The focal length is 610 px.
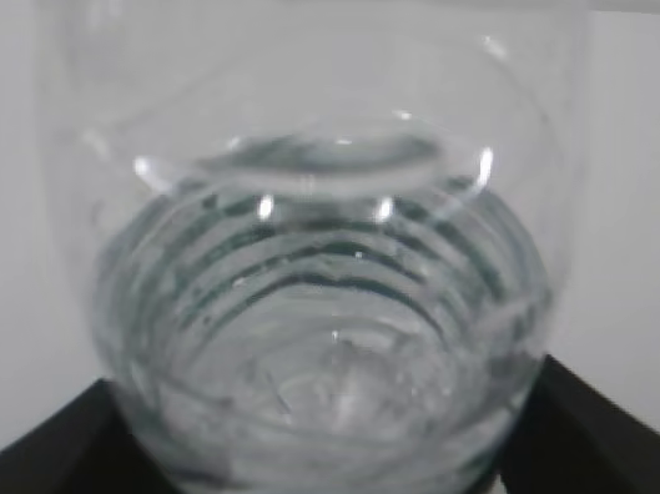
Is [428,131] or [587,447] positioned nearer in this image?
[587,447]

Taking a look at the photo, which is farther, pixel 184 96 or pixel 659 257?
pixel 184 96

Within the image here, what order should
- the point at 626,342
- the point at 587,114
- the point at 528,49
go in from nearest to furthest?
the point at 626,342, the point at 587,114, the point at 528,49

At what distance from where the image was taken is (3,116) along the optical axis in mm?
291

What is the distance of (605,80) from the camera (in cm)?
30.2

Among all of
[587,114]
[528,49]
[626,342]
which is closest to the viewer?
[626,342]

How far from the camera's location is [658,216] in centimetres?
22.6

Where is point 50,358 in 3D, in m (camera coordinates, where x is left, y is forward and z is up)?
(0.084, 0.186, -0.033)

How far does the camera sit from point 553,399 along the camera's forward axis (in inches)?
3.61

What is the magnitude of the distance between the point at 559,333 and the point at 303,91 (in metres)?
0.185

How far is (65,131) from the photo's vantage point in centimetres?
28.9

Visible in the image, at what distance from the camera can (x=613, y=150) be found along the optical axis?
0.258 m

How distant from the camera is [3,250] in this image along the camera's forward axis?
222mm

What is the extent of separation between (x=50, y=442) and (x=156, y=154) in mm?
212

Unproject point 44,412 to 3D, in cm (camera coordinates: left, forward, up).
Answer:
(7.9, 17.3, -4.6)

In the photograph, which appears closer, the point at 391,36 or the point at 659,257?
the point at 659,257

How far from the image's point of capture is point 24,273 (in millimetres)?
213

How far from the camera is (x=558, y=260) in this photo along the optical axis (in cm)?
21.5

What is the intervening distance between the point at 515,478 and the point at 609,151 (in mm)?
193

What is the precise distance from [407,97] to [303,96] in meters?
0.053

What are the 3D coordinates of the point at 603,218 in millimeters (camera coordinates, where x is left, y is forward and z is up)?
(-101, 226, 10)

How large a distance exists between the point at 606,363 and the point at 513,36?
0.748ft
